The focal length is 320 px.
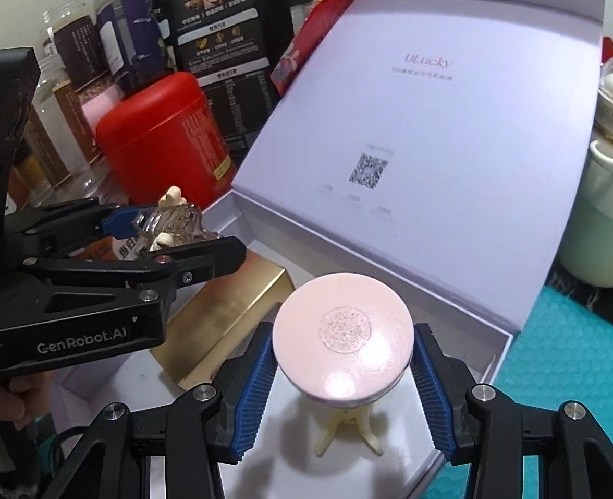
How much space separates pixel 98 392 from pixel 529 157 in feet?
1.14

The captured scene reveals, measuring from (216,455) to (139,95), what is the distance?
9.89 inches

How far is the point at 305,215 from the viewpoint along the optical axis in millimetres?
196

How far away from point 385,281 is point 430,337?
0.07 metres

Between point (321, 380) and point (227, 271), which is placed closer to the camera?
point (321, 380)

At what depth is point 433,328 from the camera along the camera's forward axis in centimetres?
16.2

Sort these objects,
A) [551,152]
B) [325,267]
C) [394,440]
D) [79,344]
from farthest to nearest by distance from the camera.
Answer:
1. [325,267]
2. [394,440]
3. [551,152]
4. [79,344]

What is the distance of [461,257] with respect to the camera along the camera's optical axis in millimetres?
138

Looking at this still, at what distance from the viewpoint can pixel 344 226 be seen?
0.586ft

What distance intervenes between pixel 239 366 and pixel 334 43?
0.819ft

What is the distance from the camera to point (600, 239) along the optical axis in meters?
0.14

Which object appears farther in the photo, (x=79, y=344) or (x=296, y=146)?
(x=296, y=146)

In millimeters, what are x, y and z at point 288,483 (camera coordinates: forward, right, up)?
(146, -14, -132)

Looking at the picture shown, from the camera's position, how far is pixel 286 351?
0.10 metres

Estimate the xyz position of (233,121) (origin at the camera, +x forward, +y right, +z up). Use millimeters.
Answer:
(289, -73, 122)

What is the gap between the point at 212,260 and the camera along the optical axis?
14.3cm

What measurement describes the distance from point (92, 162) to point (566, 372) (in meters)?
0.37

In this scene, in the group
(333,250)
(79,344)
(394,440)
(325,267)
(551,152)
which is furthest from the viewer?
(325,267)

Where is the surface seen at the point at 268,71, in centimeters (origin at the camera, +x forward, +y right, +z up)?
(25.7, -3.8, 15.9)

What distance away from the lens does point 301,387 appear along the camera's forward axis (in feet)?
0.32

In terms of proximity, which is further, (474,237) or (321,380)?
(474,237)

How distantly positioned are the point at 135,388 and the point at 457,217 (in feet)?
0.83

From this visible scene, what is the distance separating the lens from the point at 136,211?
6.76 inches
